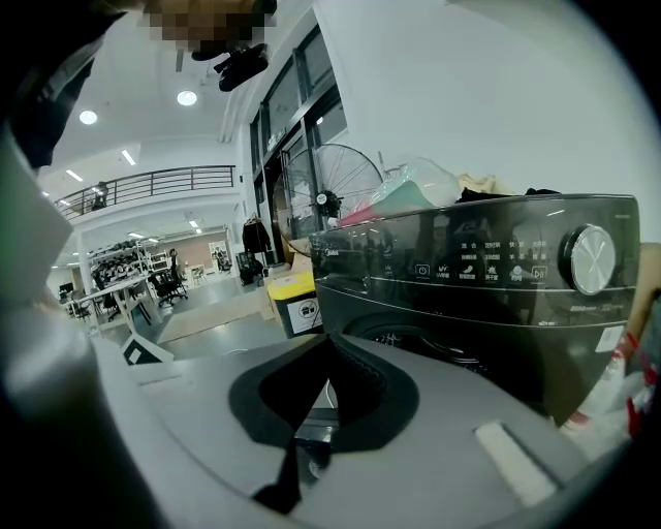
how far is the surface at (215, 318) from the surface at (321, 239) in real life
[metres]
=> About 3.049 m, straight-line.
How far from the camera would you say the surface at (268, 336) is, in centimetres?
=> Maybe 168.3 cm.
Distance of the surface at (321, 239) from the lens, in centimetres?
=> Depth: 35.4 cm.
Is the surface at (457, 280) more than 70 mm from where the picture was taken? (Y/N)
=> Y
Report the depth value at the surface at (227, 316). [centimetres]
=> Roughly 244.8 cm from the viewpoint.
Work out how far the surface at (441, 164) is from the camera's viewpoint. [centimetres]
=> About 65.2 cm.
